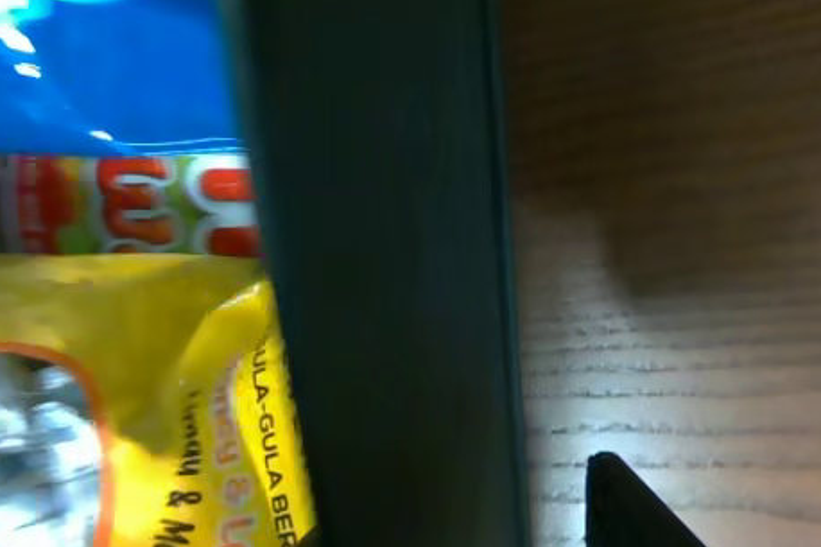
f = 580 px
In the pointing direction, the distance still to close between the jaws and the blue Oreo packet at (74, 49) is 0.019 m.
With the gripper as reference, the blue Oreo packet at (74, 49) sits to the left.
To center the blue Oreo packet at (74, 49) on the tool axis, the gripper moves 0.061 m left and 0.068 m up.
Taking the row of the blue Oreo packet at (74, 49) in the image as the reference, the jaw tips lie below it.
